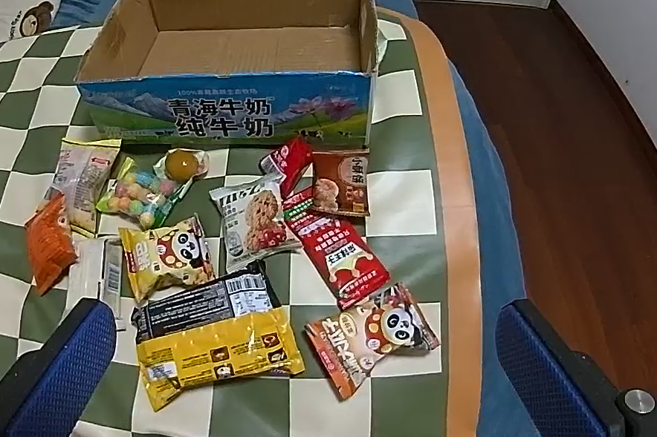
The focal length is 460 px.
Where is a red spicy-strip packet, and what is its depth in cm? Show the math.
Location: (351, 271)
Edge pixels: (310, 258), (355, 229)
Size in pixels = √((355 − 310)² + (258 − 229)²) = 54 px
Real size ≈ 4.7 cm
Distance = focal length × real size / size in pixels = 460 × 4.7 / 54 = 40.0 cm
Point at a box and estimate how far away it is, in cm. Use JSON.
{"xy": [256, 53], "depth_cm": 54.7}
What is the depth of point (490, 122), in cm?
160.3
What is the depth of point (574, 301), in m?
1.172
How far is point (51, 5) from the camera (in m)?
1.256
